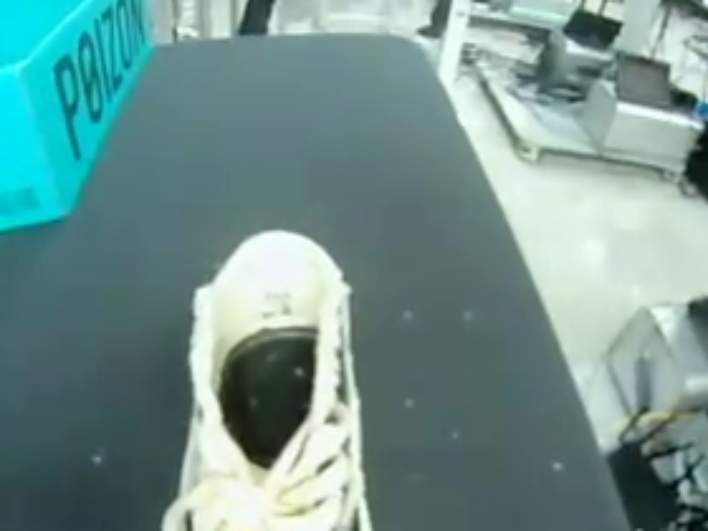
Is the point at [527, 365] in front of the point at [378, 82], as seen from the camera? yep
Say the depth of the point at [122, 489]. 26.9cm
Which one is more in the foreground, the point at [266, 3] or the point at [651, 188]? the point at [266, 3]
